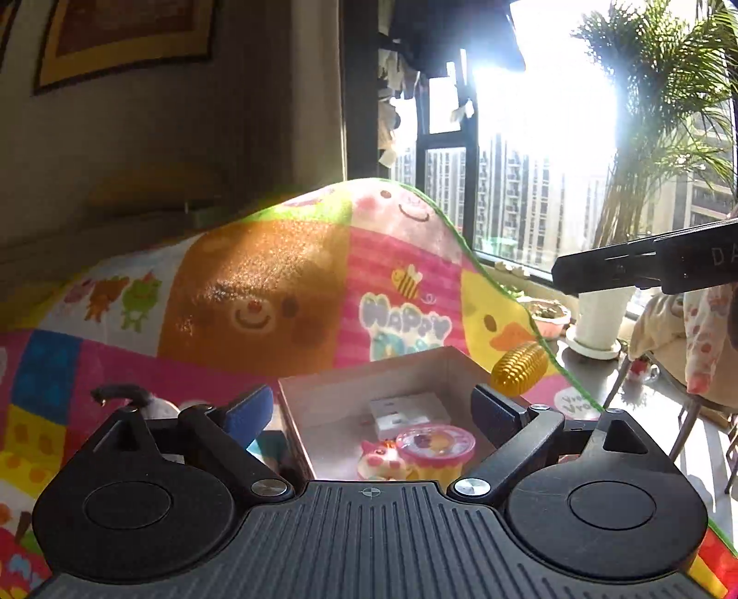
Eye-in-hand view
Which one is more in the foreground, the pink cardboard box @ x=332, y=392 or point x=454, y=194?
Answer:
the pink cardboard box @ x=332, y=392
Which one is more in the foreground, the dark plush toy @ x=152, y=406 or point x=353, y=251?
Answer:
the dark plush toy @ x=152, y=406
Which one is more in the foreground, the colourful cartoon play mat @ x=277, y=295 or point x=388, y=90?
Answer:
the colourful cartoon play mat @ x=277, y=295
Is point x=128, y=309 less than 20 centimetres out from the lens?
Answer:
nope
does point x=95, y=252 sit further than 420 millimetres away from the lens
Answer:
yep
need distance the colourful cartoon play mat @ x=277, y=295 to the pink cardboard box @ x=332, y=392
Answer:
0.122 metres
